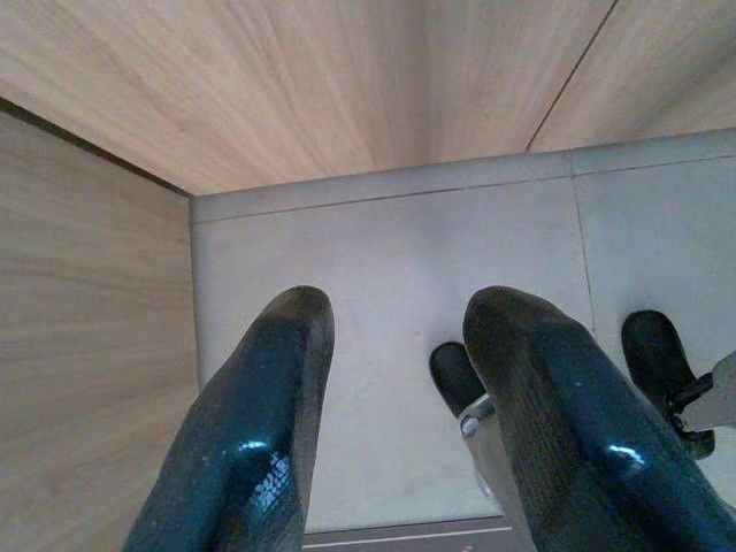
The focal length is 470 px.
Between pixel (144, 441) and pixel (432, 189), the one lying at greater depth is pixel (432, 189).
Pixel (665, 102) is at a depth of 51.7 cm.
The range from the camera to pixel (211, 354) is 71.1 cm.
